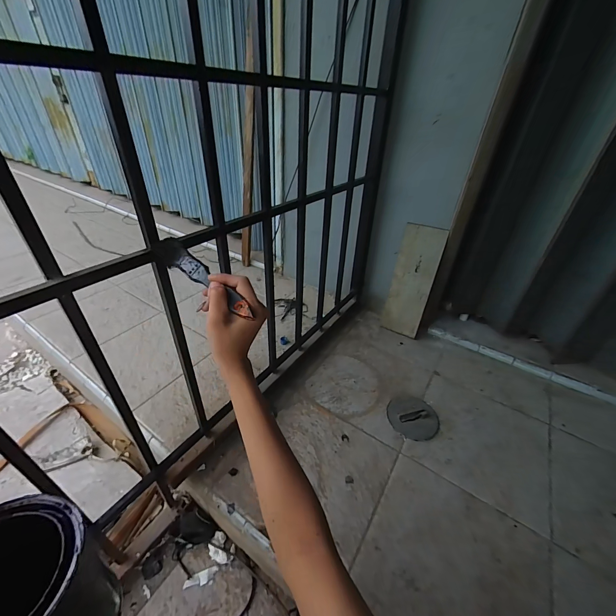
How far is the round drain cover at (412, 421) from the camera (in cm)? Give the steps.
Endpoints: (387, 418), (438, 418)
Physical span ≈ 13.3 cm
Span in pixels = 438 - 387 = 51 px
Focal length ≈ 290 px
Depth = focal length × physical span / span in pixels = 290 × 13.3 / 51 = 75.6 cm
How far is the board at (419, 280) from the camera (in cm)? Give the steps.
Endpoints: (428, 226), (397, 333)
Physical span ≈ 36.6 cm
Span in pixels = √((428 - 397)² + (333 - 226)²) = 111 px
Depth = focal length × physical span / span in pixels = 290 × 36.6 / 111 = 95.6 cm
